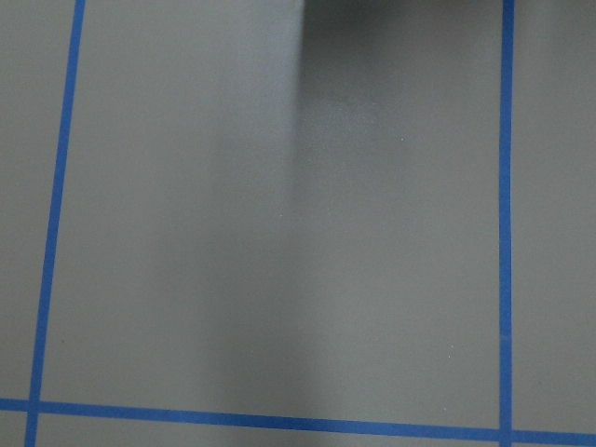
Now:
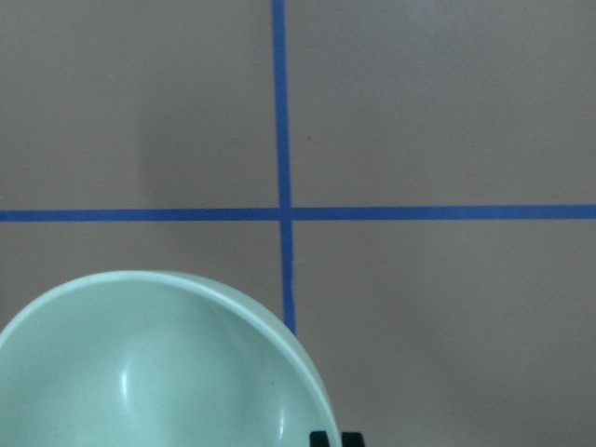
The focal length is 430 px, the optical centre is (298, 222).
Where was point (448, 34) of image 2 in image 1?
[169, 262]
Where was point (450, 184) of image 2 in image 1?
[163, 386]
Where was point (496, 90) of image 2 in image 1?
[203, 311]
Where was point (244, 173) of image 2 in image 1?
out of view
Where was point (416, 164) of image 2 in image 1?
[137, 366]
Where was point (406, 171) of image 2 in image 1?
[128, 372]
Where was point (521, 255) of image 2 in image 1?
out of view
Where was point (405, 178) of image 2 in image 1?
[127, 378]
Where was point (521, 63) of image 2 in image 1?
[222, 291]
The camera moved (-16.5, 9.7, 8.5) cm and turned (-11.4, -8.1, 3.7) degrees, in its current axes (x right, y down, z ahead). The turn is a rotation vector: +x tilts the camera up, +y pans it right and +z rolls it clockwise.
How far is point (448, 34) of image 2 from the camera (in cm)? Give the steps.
Same point in image 1: (169, 262)
Lens distortion: small
Without the rotation = (169, 262) rotated by (11.4, 8.1, -3.7) degrees = (233, 182)
Shift in x = 233 - 448 = -215 px
Pixels from centre = 233 - 298 = -65 px
Depth = (focal length · move right - pixels from centre · move ahead) / shift = (430 · (-16.5) - (-65) · 8.5) / (-215) = (-7095 - (-552.5)) / (-215) = -6542.5 / (-215) = 30.4 cm
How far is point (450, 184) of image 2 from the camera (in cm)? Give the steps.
Same point in image 1: (163, 386)
Lens distortion: small
Without the rotation = (163, 386) rotated by (11.4, 8.1, -3.7) degrees = (240, 296)
Shift in x = 240 - 450 = -210 px
Pixels from centre = 240 - 298 = -58 px
Depth = (focal length · move right - pixels from centre · move ahead) / shift = (430 · (-16.5) - (-58) · 8.5) / (-210) = (-7095 - (-493)) / (-210) = -6602 / (-210) = 31.4 cm
